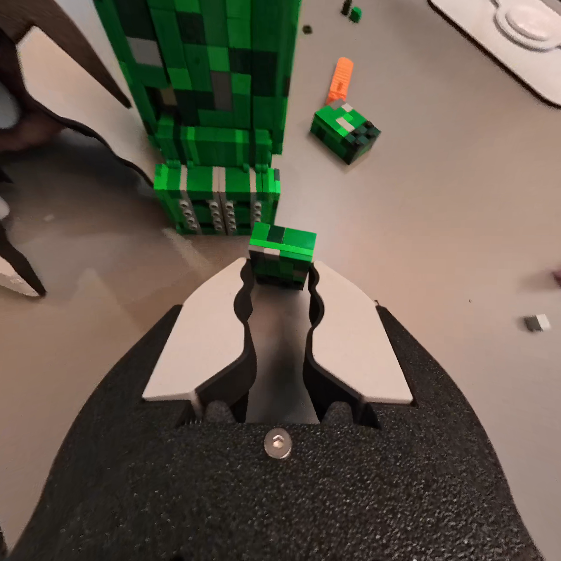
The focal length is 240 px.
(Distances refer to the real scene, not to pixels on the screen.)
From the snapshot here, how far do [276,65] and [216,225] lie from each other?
3.50 inches

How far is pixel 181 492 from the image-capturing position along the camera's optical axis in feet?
0.14

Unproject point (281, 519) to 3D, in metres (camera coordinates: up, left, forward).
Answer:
(-0.040, 0.000, 0.040)

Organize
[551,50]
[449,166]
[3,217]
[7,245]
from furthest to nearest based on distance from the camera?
[551,50] → [449,166] → [3,217] → [7,245]

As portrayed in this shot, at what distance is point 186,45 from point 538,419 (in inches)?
10.98

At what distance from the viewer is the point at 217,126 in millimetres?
115

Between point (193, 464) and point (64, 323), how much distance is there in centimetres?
14.5

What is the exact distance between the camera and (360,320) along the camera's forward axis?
0.282 ft

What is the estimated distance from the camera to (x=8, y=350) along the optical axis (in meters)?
0.13

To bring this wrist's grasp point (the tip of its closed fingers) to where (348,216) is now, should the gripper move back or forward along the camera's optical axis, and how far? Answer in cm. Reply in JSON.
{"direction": "forward", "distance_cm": 4.4}

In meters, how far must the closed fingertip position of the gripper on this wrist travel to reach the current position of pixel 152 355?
0.09

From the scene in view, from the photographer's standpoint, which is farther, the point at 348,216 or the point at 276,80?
the point at 348,216

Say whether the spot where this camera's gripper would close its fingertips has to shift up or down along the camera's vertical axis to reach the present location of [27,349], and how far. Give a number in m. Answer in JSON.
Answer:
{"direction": "down", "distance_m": 0.049}

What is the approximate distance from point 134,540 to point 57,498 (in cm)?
2.0

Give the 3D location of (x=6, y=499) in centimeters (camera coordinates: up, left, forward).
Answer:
(-10.5, 13.2, 11.3)

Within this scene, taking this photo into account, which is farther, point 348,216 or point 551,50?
point 551,50

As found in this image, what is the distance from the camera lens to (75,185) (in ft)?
0.55

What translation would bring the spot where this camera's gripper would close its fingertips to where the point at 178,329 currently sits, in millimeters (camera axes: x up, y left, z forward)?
(-27, 36, -62)

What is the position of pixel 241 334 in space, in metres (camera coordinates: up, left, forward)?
(-0.018, 0.013, 0.079)

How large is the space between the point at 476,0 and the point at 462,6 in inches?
1.22

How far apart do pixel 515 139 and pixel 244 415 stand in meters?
0.35

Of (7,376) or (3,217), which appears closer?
(7,376)

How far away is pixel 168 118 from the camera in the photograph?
11.2cm

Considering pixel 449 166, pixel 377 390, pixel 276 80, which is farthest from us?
pixel 449 166

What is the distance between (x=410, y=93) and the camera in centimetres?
24.1

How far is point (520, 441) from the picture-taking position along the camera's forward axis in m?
0.15

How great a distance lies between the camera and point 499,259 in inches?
7.52
